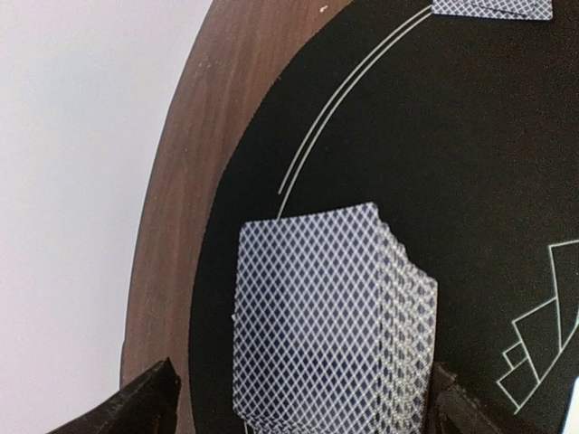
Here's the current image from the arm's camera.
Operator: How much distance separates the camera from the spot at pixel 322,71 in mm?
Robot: Around 151 millimeters.
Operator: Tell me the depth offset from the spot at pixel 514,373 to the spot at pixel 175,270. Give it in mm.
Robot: Around 117 millimeters.
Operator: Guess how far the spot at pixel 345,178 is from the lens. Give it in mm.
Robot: Around 131 millimeters.
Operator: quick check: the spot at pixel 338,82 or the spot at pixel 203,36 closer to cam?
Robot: The spot at pixel 338,82.
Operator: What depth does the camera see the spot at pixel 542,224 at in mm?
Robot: Around 82 millimeters.
